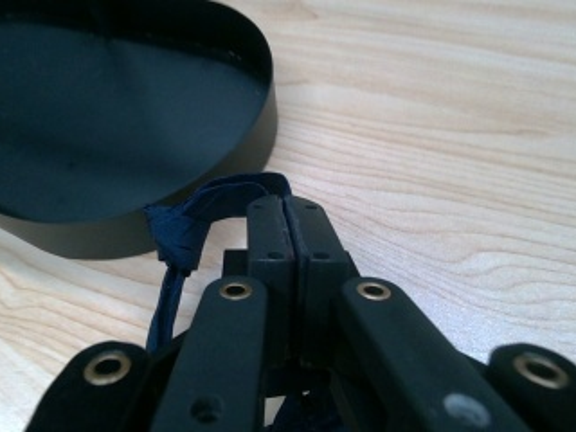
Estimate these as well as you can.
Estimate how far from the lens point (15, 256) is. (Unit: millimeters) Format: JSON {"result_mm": 161}
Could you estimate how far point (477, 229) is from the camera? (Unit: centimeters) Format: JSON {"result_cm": 15.8}
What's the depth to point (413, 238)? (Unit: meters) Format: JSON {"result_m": 0.158}
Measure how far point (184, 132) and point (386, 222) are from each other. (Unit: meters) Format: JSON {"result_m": 0.108}
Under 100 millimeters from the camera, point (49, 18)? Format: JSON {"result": false}
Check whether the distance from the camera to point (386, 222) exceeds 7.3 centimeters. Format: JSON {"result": true}
